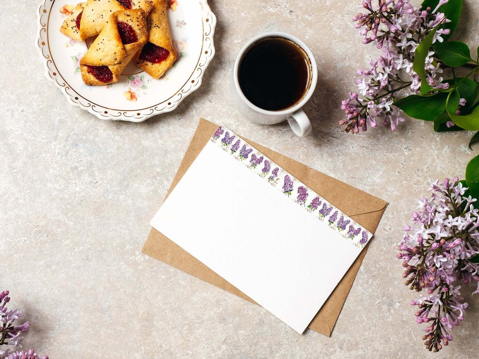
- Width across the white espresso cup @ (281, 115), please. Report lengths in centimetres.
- 6.5cm
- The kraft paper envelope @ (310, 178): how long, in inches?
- 7.1in
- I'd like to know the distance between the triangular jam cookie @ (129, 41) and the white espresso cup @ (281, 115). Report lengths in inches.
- 5.2in
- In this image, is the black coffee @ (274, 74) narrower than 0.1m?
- Yep
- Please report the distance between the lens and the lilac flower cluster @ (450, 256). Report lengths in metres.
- 0.443m
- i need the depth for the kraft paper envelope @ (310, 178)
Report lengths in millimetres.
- 511mm
